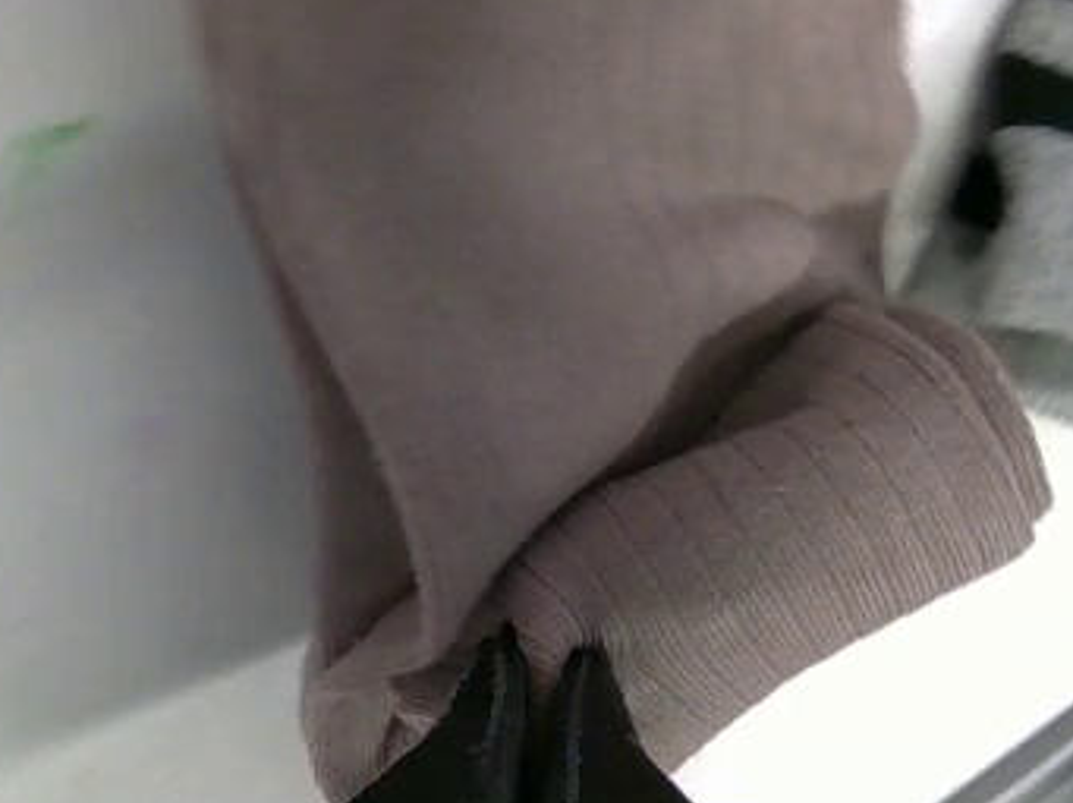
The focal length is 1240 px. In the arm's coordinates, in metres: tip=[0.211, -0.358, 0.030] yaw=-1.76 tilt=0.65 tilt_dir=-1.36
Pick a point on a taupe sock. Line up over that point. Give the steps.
Taupe sock: at (555, 26)
Spot straight below the gripper: (481, 593)
Offset right in the image ≈ 0.011 m
Offset up in the image ≈ 0.069 m
Image right, in the arm's axes = (cos(yaw), sin(yaw)) = (cos(-1.76), sin(-1.76)) = (-0.188, -0.982)
Image up, in the arm's axes = (-sin(yaw), cos(yaw)) = (0.982, -0.188)
Move = offset right · image right + offset up · image up = 0.011 · (-0.188, -0.982) + 0.069 · (0.982, -0.188) = (0.066, -0.024) m
New position = tip + move = (0.211, -0.358) + (0.066, -0.024) = (0.277, -0.382) m
Distance to move = √(0.066² + (-0.024)²) = 0.070 m
Lined up before the move (within 0.02 m)? 0.070 ≥ 0.02, so no
